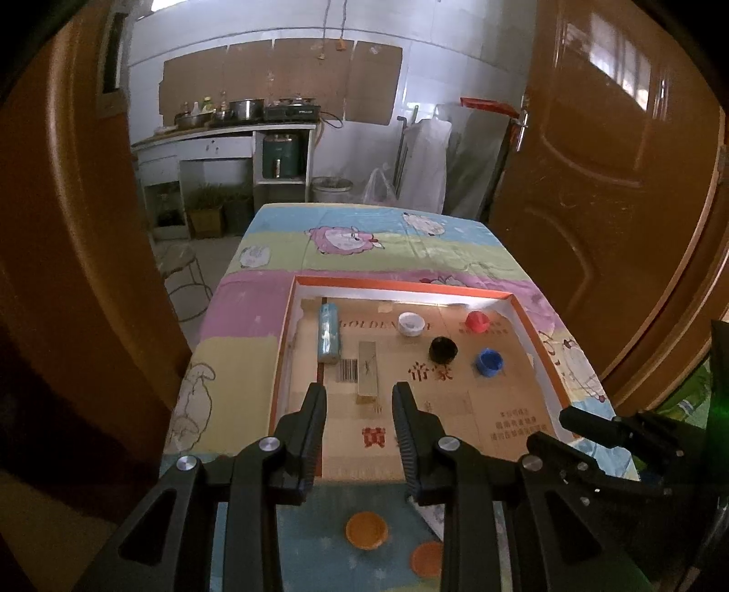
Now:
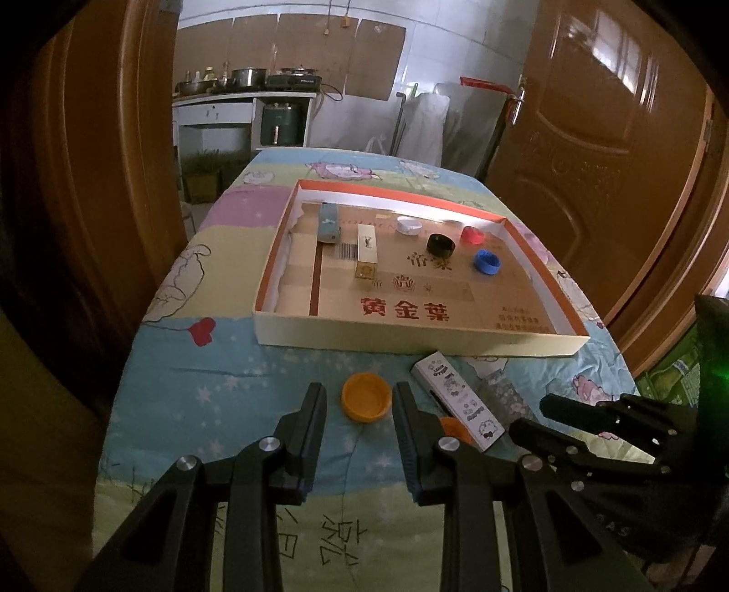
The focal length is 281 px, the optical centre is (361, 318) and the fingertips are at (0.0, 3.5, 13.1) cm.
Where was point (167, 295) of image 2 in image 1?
[181, 427]
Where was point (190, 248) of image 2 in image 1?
[194, 367]
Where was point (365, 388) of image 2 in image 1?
[365, 524]
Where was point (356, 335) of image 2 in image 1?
[357, 471]
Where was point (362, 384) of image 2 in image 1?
[362, 520]
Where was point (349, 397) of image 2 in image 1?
[352, 531]
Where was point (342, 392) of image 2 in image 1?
[345, 528]
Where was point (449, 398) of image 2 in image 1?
[436, 525]
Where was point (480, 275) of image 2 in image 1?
[482, 379]
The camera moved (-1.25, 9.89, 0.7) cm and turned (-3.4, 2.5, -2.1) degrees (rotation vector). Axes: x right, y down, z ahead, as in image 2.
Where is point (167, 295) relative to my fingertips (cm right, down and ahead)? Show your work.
In image 1: (181, 427)
Lens distortion: too large to triangulate
Estimated depth ≈ 19.0 cm
Right of the camera ≈ -16.0 cm
Down from the camera ≈ -1.9 cm
Offset = (right, down, depth) − fingertips = (-16.0, -1.9, 19.0) − (0.0, 3.5, 13.1) = (-16.0, -5.4, 5.9) cm
Is that point where the fingertips would close? no
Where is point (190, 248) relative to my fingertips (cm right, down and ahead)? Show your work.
In image 1: (194, 367)
Lens distortion: too large to triangulate
Estimated depth ≈ 23.4 cm
Right of the camera ≈ -16.9 cm
Down from the camera ≈ -7.0 cm
Offset = (right, down, depth) − fingertips = (-16.9, -7.0, 23.4) − (0.0, 3.5, 13.1) = (-16.9, -10.5, 10.3) cm
Is that point where the fingertips would close? no
